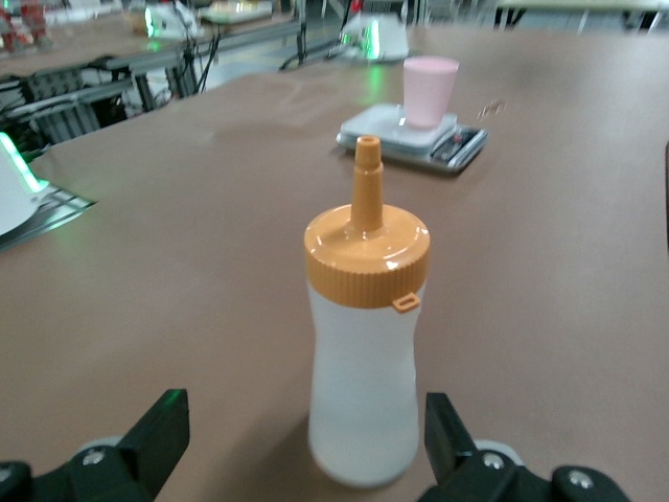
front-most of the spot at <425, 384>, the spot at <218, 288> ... spot at <425, 384>
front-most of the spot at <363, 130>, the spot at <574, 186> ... spot at <574, 186>
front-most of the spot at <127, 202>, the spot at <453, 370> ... spot at <453, 370>
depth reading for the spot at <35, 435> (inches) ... 11
